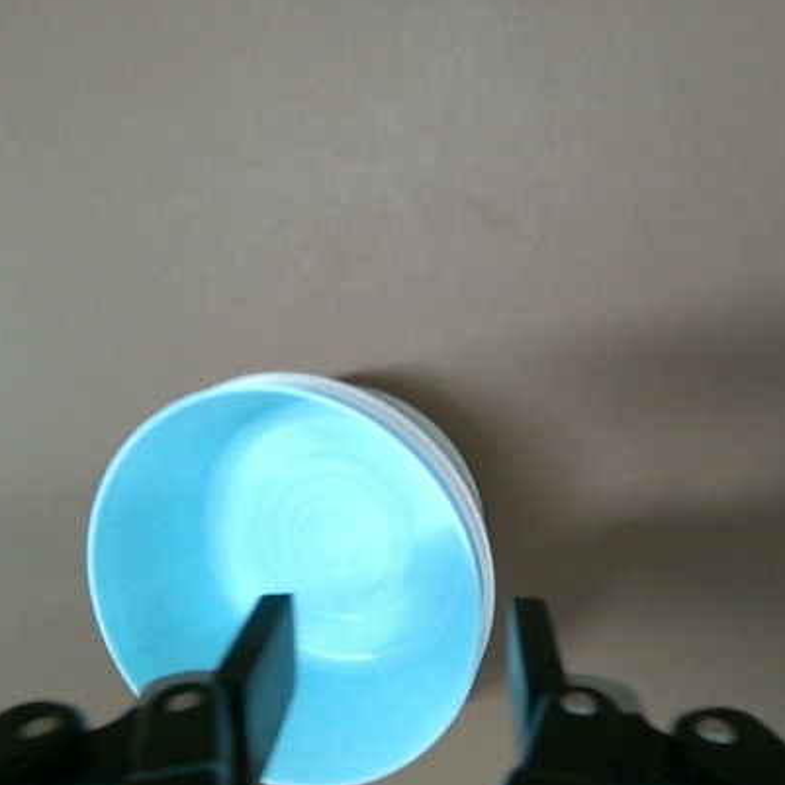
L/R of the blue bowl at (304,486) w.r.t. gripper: Left.
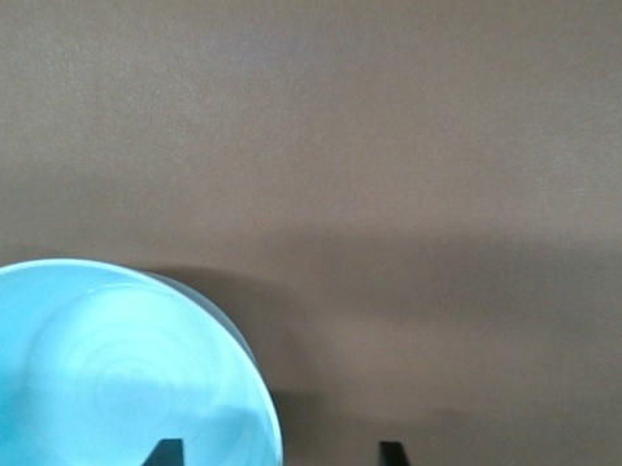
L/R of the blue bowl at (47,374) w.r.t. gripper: Left.
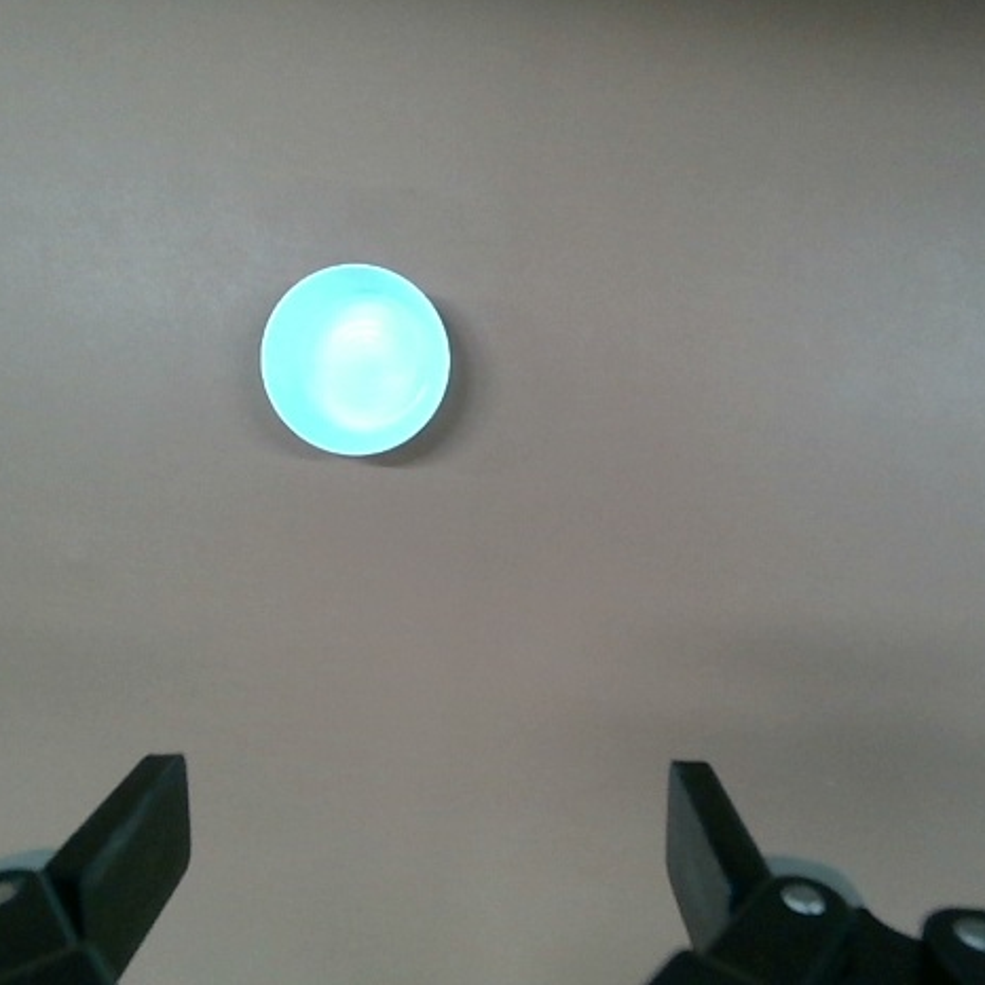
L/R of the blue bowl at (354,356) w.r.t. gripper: Left.
